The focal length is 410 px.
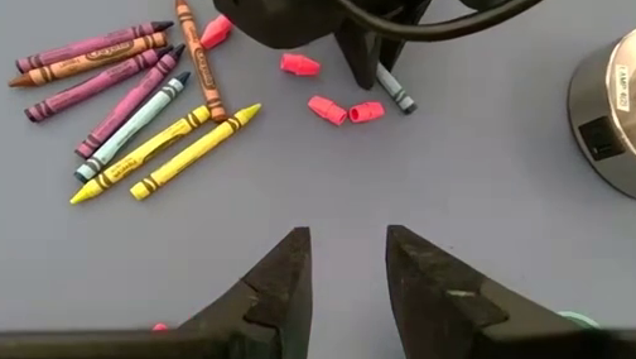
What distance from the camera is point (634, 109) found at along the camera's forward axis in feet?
0.92

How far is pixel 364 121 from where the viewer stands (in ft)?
0.90

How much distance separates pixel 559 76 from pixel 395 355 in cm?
24.3

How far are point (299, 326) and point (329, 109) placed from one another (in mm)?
193

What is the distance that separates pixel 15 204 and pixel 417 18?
254 mm

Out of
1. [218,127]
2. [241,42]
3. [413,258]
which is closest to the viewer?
[413,258]

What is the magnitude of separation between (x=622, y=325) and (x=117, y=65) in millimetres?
370

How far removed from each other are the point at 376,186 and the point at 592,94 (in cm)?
17.2

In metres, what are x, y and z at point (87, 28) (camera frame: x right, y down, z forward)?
(-0.143, -0.094, 0.248)

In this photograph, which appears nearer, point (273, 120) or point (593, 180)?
point (273, 120)

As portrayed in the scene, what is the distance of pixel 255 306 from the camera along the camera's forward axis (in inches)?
2.57

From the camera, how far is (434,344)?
0.07m

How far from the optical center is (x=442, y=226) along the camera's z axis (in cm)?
27.0

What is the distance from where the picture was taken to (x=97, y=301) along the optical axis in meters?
0.22

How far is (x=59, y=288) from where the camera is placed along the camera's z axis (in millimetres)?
214

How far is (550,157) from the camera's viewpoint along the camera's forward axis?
30.1 cm

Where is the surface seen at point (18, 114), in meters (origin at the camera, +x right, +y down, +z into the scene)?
(-0.173, -0.038, 0.229)

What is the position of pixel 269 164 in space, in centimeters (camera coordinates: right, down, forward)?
(-3.0, -0.9, 25.4)

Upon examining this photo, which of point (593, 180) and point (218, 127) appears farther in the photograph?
point (593, 180)

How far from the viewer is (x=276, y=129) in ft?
0.85

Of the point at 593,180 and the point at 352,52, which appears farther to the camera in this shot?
the point at 593,180

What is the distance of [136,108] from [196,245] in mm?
91

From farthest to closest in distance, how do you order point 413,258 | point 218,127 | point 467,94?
point 467,94, point 218,127, point 413,258
